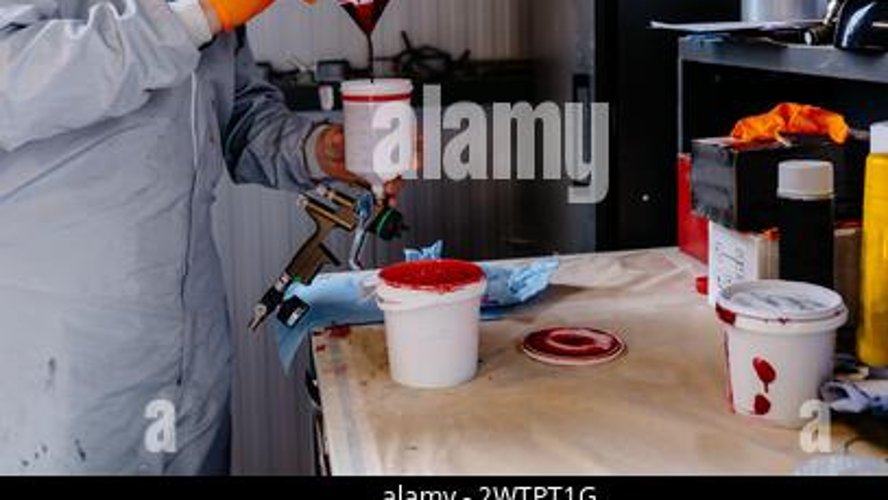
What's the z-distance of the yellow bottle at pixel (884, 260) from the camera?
1.90 meters
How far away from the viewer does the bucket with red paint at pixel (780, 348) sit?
1.73 meters
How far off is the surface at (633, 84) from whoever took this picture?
2.57 meters
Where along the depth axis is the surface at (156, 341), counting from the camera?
2.01 meters
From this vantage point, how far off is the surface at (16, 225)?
1.94 meters
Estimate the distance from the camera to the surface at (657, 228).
2.61 meters
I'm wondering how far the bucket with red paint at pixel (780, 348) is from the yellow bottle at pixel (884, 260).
0.26 meters
